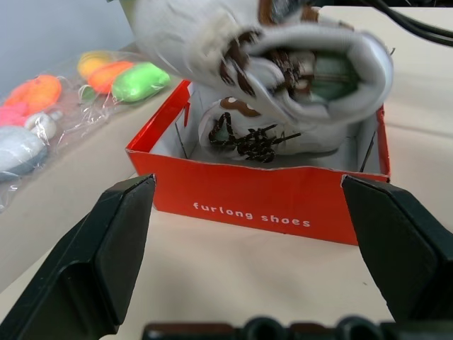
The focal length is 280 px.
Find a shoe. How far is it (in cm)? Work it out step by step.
Location: (233, 131)
Opposite edges: (201, 120), (325, 152)
Apparent span = sqrt((325 - 201)^2 + (152 - 120)^2) = 128 px
Physical span ≈ 12.9 cm
Distance from the camera = focal length * physical span / apparent span = 280 * 12.9 / 128 = 28.2 cm
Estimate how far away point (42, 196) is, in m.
0.33
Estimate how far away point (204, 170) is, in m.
0.20
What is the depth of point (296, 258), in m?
0.21
